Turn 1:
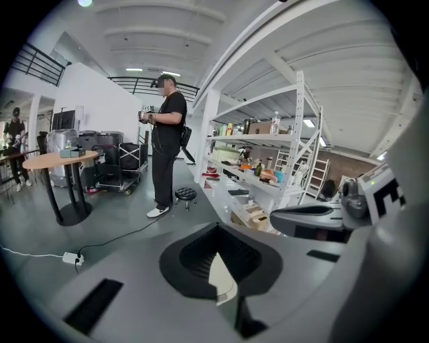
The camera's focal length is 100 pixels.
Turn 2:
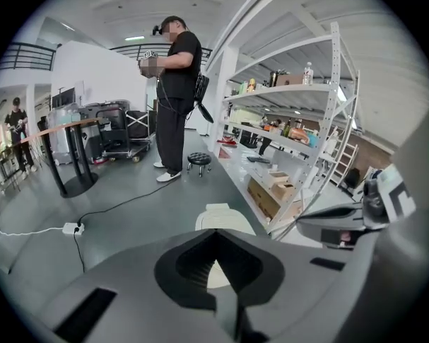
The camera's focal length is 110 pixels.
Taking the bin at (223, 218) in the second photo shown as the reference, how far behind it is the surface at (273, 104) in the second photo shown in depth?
0.85 meters

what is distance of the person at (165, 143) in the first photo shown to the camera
0.97 meters

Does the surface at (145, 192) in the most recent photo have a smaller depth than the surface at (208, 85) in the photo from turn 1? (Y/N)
Y

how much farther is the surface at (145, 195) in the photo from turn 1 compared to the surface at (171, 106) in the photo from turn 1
0.62 meters

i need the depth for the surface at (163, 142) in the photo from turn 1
0.96 meters

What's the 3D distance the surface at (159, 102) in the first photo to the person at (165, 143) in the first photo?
3.76 meters

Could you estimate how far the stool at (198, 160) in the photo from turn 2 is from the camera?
1.33 meters

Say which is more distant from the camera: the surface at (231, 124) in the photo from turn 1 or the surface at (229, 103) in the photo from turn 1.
The surface at (229, 103) in the photo from turn 1

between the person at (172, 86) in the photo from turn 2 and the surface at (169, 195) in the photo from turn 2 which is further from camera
The surface at (169, 195) in the photo from turn 2

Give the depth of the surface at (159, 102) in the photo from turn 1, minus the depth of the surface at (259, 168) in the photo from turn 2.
2.20 meters

